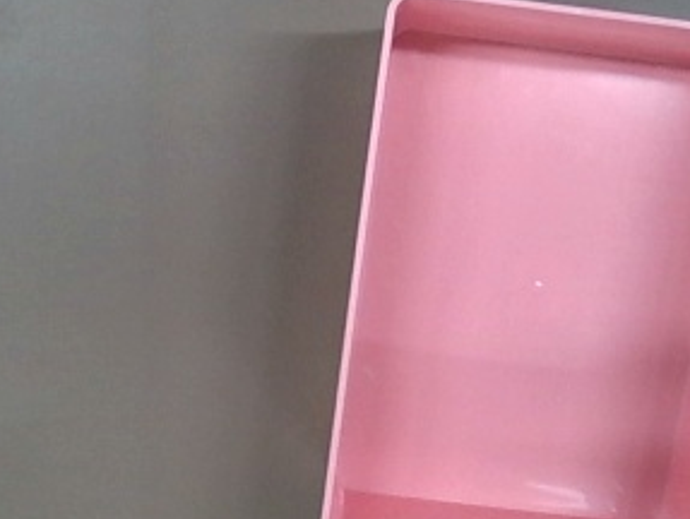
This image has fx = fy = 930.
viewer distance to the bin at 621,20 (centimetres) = 48.7
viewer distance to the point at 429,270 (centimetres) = 59.1
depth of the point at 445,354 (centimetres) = 59.9
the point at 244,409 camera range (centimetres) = 60.5
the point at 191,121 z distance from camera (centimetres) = 57.7
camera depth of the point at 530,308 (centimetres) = 59.6
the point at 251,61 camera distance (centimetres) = 57.2
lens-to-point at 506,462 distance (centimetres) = 61.0
